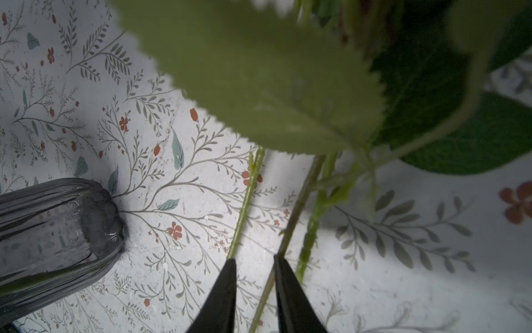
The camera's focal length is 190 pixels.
- depth from camera for the stem @ <259, 157>
A: 12.5 cm
B: 5.6 cm
C: 8.4 cm
D: 3.8 cm
- A
- For the tool to point directly at the stem @ <259, 157>, does it move up or down in the camera picture?
A: down
B: up
- B
